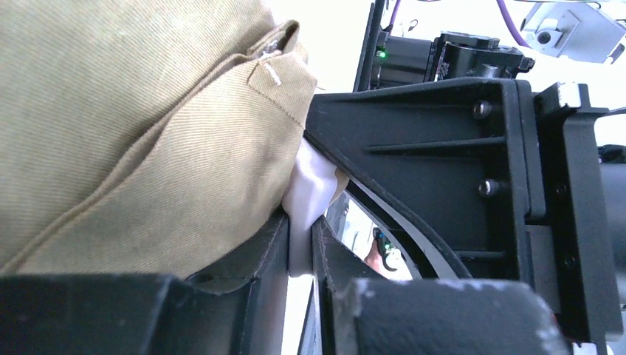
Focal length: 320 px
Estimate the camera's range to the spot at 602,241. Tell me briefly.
Estimated at 3.8 in.

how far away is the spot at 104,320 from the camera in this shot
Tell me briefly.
1.2 in.

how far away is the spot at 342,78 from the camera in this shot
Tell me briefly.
Roughly 10.7 in.

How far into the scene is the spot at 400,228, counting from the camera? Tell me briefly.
About 5.5 in.

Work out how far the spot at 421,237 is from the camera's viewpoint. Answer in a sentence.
The depth is 4.5 in.

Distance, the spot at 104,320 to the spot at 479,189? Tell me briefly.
Around 4.9 in.

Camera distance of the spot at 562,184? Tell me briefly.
4.1 in or so.

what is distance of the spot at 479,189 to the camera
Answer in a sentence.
Its depth is about 4.8 in.

